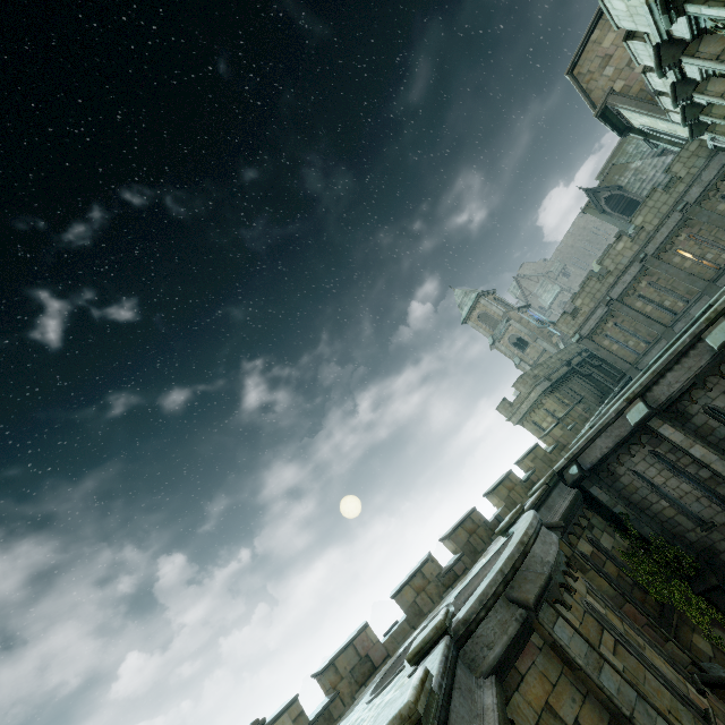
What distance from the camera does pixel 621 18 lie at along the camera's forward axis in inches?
382

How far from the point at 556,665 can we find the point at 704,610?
8.84 metres

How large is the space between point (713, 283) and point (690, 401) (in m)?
15.4

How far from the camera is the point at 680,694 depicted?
7.03 meters

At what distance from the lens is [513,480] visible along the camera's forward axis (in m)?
18.7

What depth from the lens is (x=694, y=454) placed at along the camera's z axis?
36.6 feet

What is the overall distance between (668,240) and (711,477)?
1747cm

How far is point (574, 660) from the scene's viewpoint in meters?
6.43

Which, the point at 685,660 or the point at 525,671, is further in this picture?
the point at 685,660

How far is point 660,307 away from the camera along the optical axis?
84.9 ft

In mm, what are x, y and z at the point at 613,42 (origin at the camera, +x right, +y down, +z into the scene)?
(13779, -17573, 19906)

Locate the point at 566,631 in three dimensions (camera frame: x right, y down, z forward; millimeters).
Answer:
(3827, 5036, 6785)

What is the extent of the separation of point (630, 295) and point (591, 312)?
2.40 metres

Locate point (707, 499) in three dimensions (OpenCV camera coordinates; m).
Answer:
(11.02, 4.36, 11.58)

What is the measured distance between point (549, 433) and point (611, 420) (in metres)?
11.0

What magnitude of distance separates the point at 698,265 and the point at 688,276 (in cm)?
78

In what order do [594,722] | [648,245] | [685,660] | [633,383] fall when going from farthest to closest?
[648,245] → [633,383] → [685,660] → [594,722]

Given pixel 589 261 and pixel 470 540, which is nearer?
pixel 470 540

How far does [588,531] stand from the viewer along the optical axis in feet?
41.9

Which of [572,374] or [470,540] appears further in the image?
[572,374]

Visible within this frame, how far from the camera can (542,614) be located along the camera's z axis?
22.6ft

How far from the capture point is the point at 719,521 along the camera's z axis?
1148cm

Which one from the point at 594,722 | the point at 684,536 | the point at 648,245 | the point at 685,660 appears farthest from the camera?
the point at 648,245
